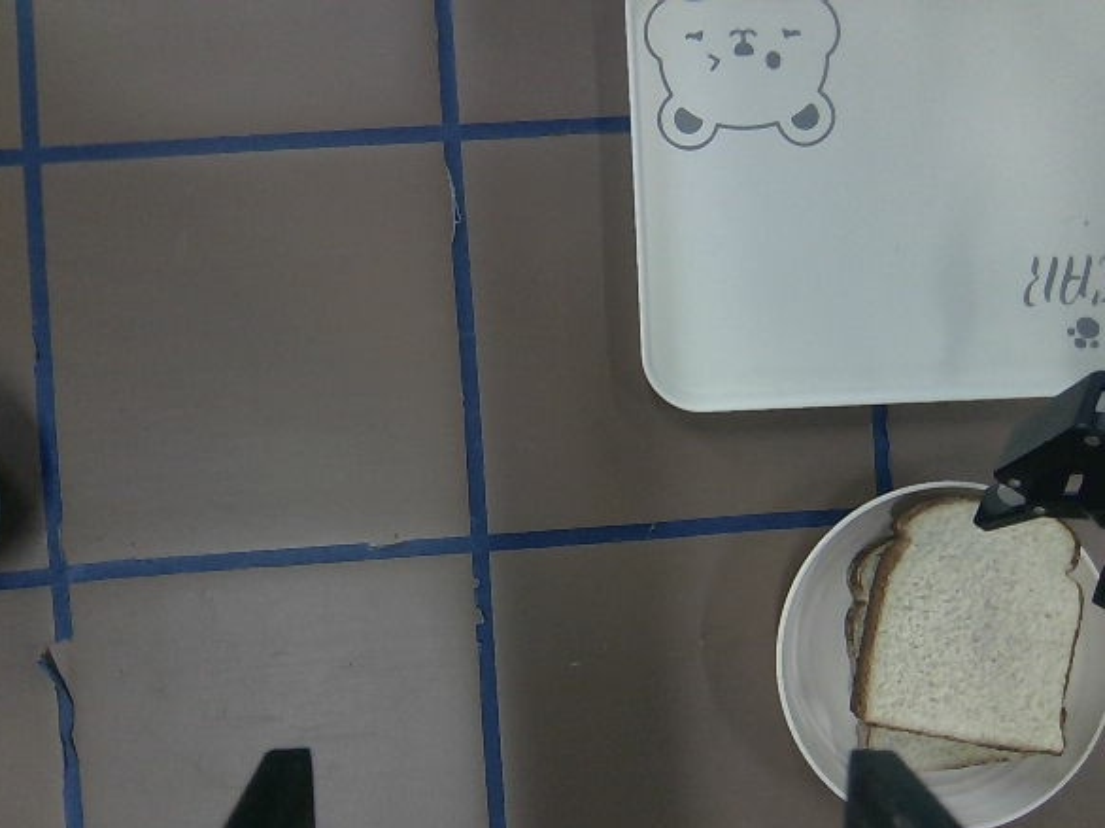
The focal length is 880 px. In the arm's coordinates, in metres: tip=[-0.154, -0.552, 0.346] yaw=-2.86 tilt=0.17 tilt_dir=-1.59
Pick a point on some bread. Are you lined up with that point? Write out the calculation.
Bread: at (973, 613)
Spot straight below the gripper: (504, 583)
Gap right in the picture: about 0.260 m
Gap up in the picture: about -0.019 m
Picture right, in the arm's axes = (cos(yaw), sin(yaw)) = (cos(-2.86), sin(-2.86)) = (-0.961, -0.278)
Picture up, in the arm's axes = (-sin(yaw), cos(yaw)) = (0.278, -0.961)
Move = gap right * picture right + gap up * picture up = 0.260 * (-0.961, -0.278) + (-0.019) * (0.278, -0.961) = (-0.255, -0.054) m
Target = tip + move = (-0.154, -0.552) + (-0.255, -0.054) = (-0.409, -0.606) m
Distance to move = sqrt((-0.255)^2 + (-0.054)^2) = 0.261 m
Lined up (within 0.02 m)? 0.261 >= 0.02, so no
